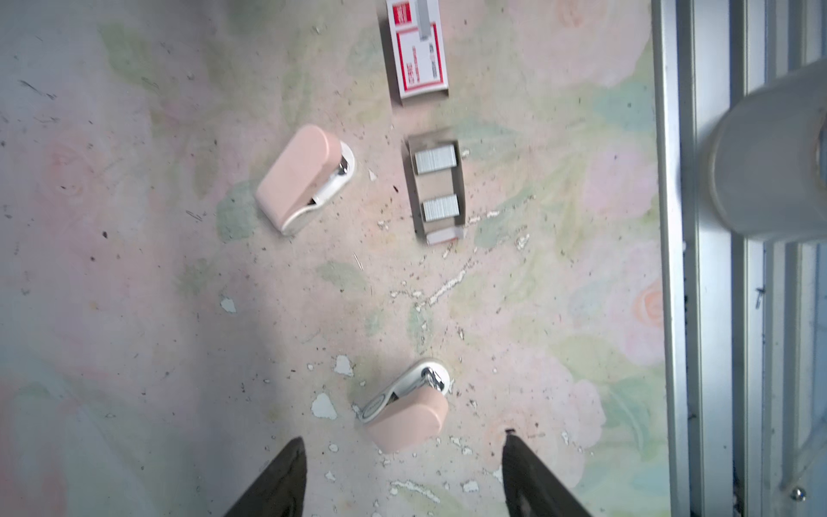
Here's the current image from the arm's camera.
Could you estimate the x, y, z coordinates of the stapler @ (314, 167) relative to the camera? I'd like them in millimeters, and the axes are x right, y down, z forward. -> -48, -57, 157
